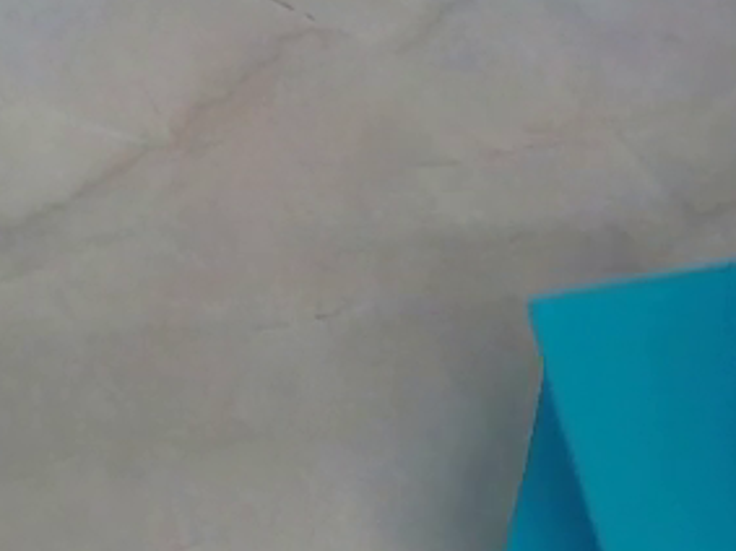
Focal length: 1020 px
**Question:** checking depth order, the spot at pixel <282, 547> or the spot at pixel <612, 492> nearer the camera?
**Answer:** the spot at pixel <612, 492>

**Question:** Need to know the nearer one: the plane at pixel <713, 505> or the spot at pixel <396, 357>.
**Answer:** the plane at pixel <713, 505>

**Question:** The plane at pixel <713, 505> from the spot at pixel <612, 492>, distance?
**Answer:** approx. 25 mm

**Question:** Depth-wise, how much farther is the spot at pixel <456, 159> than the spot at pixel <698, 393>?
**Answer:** approx. 101 mm

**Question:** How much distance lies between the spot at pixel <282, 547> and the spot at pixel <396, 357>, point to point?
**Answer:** approx. 68 mm

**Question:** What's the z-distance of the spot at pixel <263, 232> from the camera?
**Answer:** approx. 315 mm

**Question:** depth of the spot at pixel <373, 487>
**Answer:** approx. 288 mm

